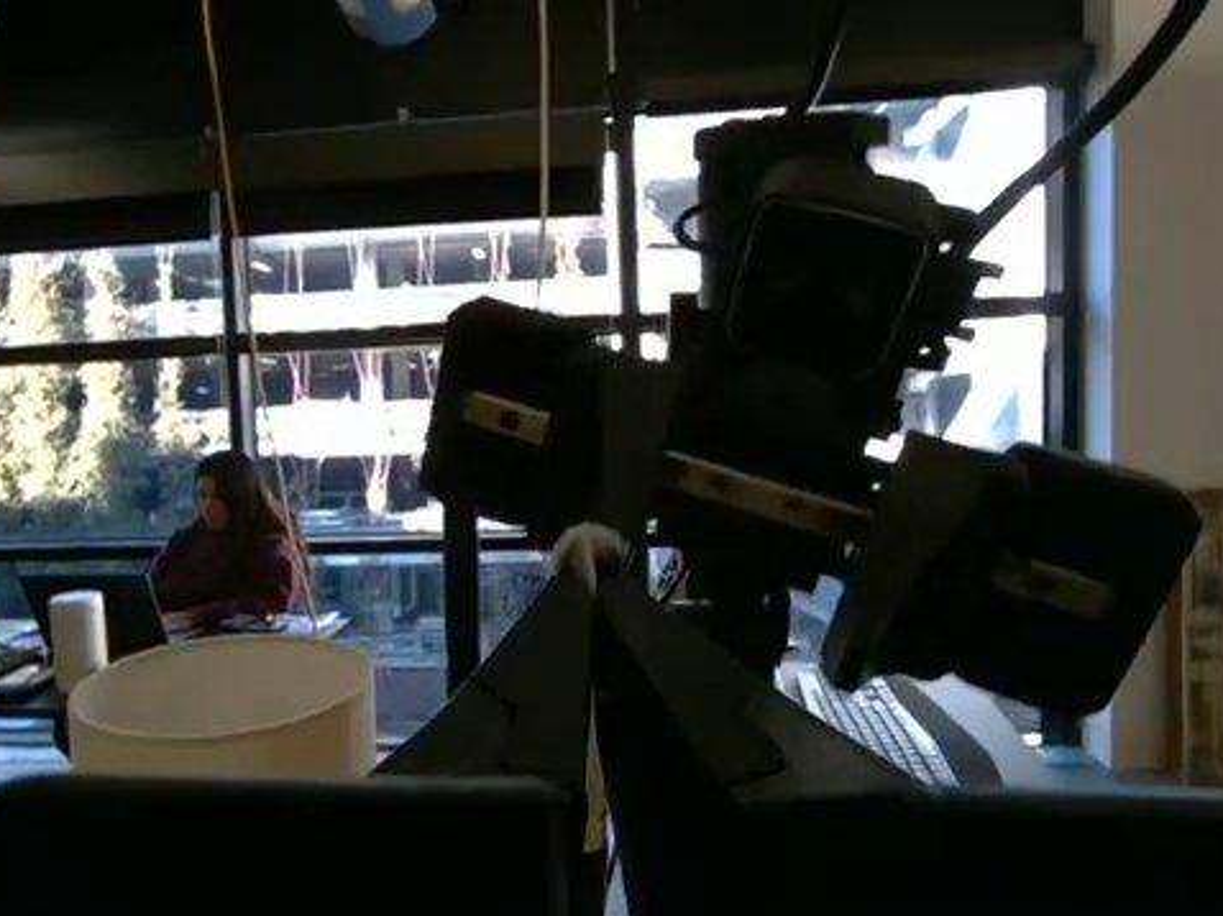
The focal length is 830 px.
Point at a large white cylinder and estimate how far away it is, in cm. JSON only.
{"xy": [228, 704], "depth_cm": 46.6}
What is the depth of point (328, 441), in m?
3.380
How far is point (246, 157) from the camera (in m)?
3.122
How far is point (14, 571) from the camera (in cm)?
345.6
